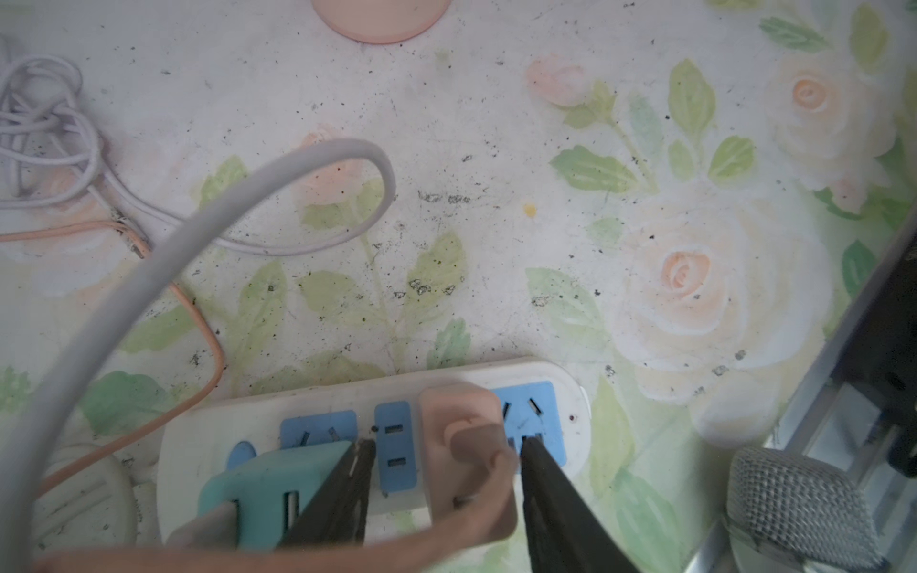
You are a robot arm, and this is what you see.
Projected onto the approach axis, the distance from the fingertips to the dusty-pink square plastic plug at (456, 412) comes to 0.01 m.
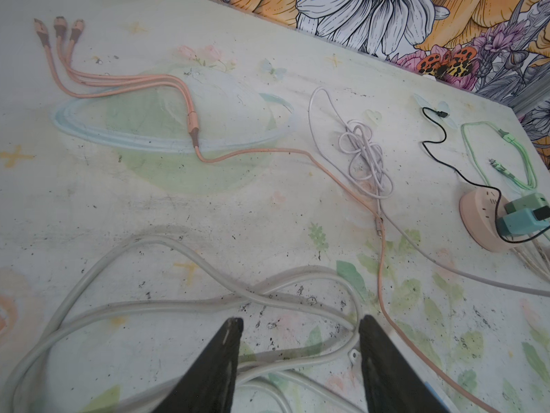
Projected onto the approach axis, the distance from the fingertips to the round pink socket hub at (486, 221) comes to 0.24 m.
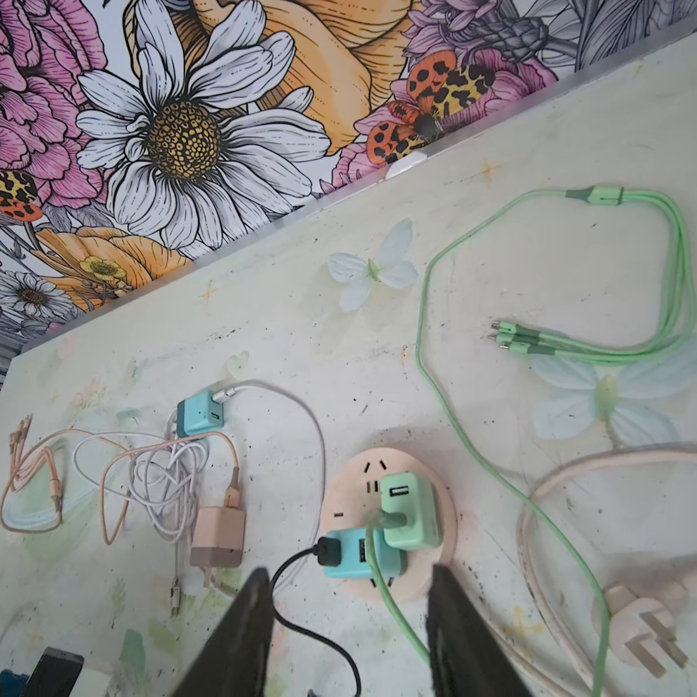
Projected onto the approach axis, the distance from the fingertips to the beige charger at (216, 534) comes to 0.19 m.
